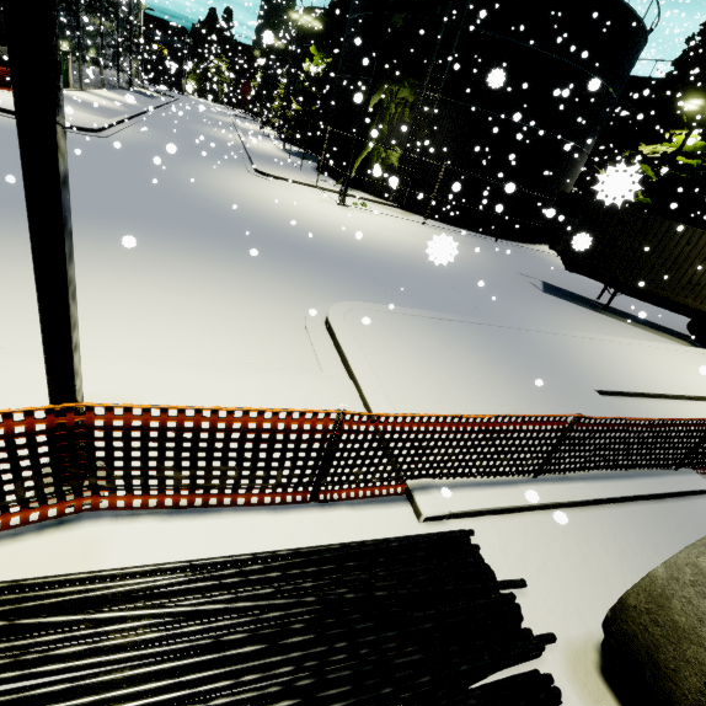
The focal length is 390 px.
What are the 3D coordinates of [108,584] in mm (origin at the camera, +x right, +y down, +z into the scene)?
(-1797, 1704, 2933)

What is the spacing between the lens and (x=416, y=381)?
21.2ft

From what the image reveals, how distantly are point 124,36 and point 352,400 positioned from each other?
6234cm

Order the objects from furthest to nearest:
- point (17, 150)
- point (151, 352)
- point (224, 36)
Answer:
point (224, 36)
point (17, 150)
point (151, 352)

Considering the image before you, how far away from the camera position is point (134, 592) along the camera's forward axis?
9.52 ft

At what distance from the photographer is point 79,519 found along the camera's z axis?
10.9ft

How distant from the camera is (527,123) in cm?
2105

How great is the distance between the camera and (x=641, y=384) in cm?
920

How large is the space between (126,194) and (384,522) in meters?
12.3

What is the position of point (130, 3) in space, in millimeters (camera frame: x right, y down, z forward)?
(-27130, -42831, 47293)

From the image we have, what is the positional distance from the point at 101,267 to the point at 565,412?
8.95 m

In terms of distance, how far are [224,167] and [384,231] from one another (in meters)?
9.49

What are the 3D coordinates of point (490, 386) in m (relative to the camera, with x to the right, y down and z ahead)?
(2.45, 0.60, 7.05)

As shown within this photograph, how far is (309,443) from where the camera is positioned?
3.59 metres

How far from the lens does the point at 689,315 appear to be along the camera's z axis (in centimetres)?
1453

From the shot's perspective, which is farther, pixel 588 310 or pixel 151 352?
pixel 588 310

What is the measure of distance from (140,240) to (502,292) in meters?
11.4

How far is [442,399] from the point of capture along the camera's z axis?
6.25 metres

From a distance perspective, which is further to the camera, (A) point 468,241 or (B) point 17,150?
(A) point 468,241

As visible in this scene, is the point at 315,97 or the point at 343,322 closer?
the point at 343,322

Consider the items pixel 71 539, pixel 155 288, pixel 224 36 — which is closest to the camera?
pixel 71 539

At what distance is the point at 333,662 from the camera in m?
2.88

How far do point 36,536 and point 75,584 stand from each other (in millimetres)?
583
